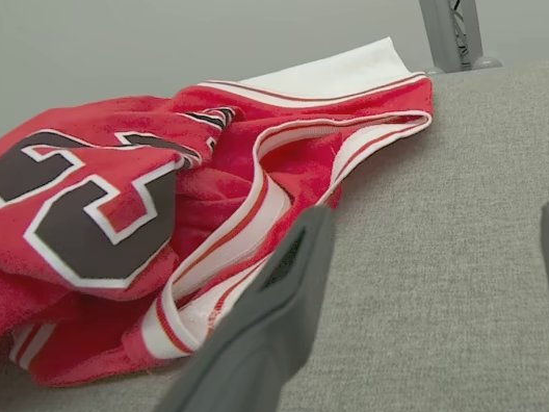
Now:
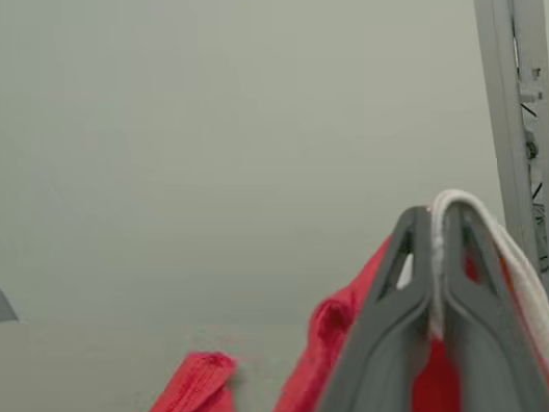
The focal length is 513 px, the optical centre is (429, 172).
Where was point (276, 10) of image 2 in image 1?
out of view
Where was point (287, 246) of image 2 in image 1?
[194, 72]
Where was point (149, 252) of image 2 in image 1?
[46, 102]
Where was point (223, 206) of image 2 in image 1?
[115, 37]
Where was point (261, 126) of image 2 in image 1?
out of view
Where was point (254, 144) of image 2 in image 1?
out of view
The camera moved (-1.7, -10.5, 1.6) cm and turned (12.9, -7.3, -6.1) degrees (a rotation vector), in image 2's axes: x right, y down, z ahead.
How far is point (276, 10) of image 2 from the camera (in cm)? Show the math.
In image 1: out of view, so can't triangulate
Estimated depth ≈ 59.7 cm
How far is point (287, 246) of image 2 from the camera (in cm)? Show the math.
In image 1: (194, 72)
Lens distortion: small
With the camera's turn undone = (194, 72) rotated by (-12.9, 7.3, 6.1) degrees = (278, 171)
Shift in y = 171 - 246 = -75 px
Pixels from centre = 171 - 172 = -1 px
Depth = (focal length · move down - pixels from centre · move ahead) / shift = (513 · (-10.5) - (-1) · 1.6) / (-75) = (-5386.5 - (-1.6)) / (-75) = -5384.9 / (-75) = 71.8 cm
